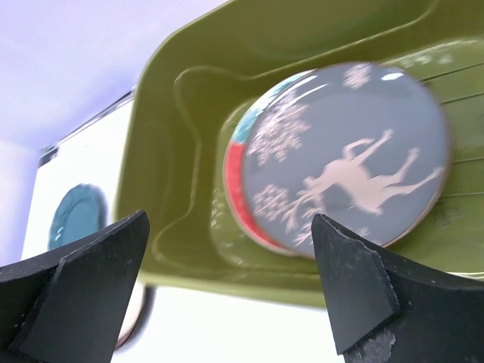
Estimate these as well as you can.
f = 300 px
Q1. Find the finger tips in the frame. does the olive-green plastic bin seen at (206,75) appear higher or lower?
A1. In the frame, the olive-green plastic bin seen at (206,75) appears higher than the finger tips.

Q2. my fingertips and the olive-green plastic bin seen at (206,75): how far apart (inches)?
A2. I'd put it at 10.9 in.

